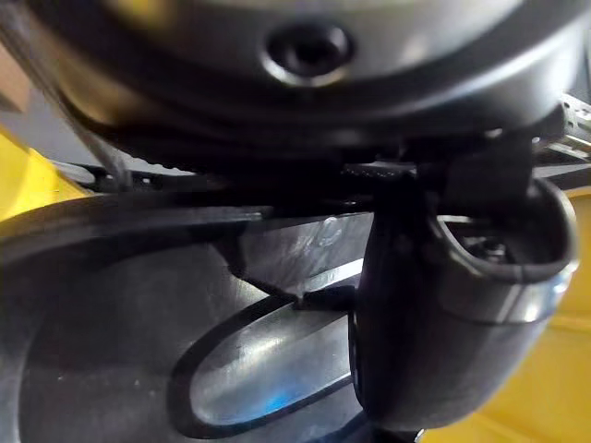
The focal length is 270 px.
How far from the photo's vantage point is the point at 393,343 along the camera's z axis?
0.065 meters

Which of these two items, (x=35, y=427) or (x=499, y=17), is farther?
(x=35, y=427)

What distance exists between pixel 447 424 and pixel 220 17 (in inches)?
3.75

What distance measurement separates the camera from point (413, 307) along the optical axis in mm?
55

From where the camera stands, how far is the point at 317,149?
54 mm

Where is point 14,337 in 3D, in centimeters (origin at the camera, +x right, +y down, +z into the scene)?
(-5.6, 1.9, 5.2)

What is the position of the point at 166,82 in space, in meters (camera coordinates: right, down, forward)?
(-0.024, -0.026, 0.046)

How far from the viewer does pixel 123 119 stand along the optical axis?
0.171 feet

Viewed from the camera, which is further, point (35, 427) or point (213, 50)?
point (35, 427)

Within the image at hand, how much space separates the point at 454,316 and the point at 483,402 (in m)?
0.031

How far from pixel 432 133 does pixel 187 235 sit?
0.055 meters

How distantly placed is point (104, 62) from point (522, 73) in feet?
0.212

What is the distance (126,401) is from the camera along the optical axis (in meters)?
0.084

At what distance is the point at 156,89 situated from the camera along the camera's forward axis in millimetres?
47

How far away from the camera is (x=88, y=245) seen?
53 mm

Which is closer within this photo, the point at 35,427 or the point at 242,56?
the point at 242,56

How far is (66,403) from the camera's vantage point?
0.226 feet

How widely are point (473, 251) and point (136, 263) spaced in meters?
0.069

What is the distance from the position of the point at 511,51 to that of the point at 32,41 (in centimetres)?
7.3

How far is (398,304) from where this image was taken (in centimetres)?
5.9

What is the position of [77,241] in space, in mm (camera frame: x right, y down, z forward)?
(-43, 1, 51)
